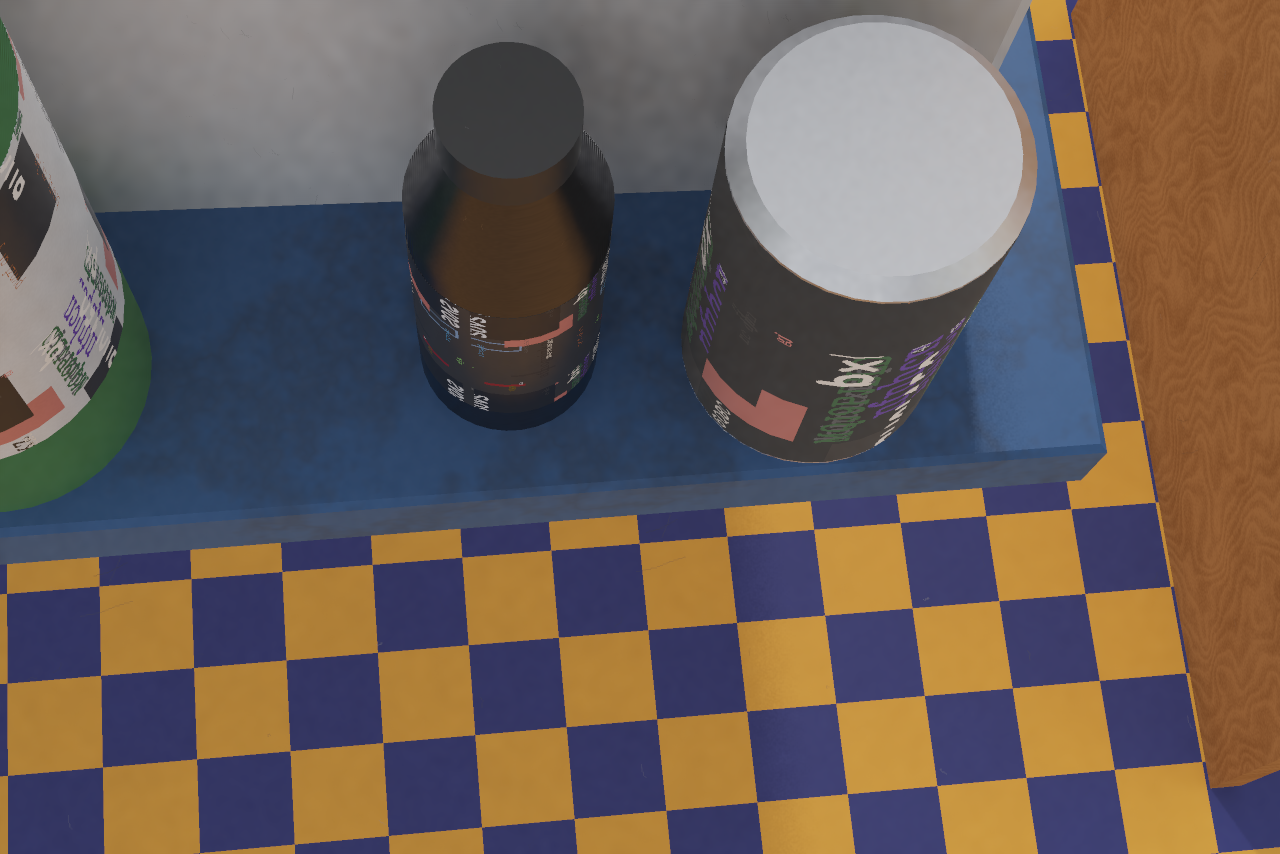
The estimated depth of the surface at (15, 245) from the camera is 40.0 centimeters.
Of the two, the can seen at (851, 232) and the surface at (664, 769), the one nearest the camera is the can seen at (851, 232).
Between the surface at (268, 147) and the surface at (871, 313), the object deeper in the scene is the surface at (268, 147).
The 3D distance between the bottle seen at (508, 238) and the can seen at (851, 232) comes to 7.1 centimeters.
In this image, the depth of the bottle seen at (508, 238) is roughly 42.2 centimeters.
